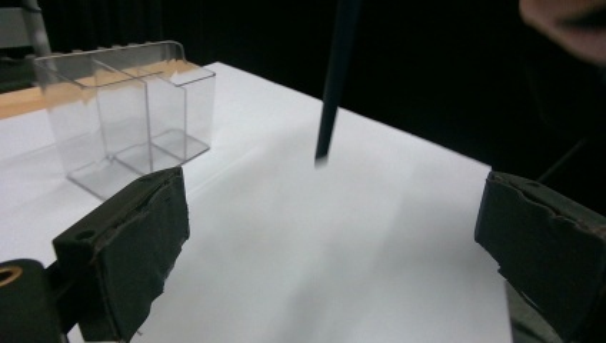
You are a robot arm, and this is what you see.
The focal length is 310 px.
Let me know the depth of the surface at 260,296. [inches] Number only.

8.6

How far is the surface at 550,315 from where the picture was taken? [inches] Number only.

2.7

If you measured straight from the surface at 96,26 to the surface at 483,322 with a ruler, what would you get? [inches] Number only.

100.2

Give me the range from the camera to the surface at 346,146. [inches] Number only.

16.7

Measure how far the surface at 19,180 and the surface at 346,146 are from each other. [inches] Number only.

13.5

